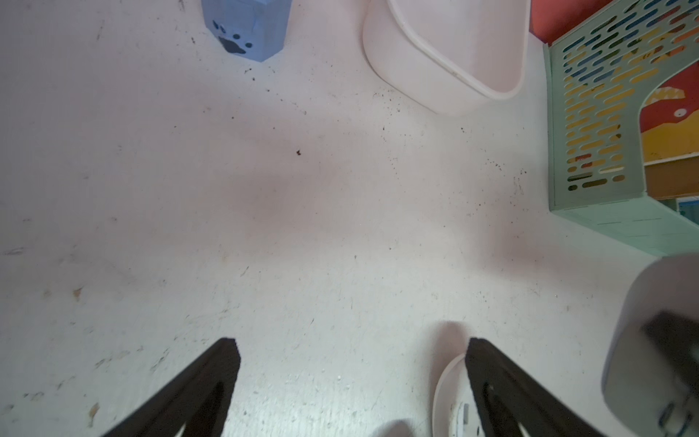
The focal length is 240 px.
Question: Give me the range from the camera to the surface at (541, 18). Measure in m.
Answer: 0.391 m from the camera.

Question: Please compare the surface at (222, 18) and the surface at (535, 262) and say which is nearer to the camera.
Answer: the surface at (222, 18)

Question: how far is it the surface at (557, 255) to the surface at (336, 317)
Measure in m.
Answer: Close to 0.313 m.

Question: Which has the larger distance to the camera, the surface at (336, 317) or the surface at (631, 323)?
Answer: It's the surface at (631, 323).

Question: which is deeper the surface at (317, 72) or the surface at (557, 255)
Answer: The surface at (557, 255) is the farther one.

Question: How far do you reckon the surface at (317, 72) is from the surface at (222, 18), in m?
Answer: About 0.079 m, straight-line.

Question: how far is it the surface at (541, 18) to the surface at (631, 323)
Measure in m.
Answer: It's about 0.470 m.

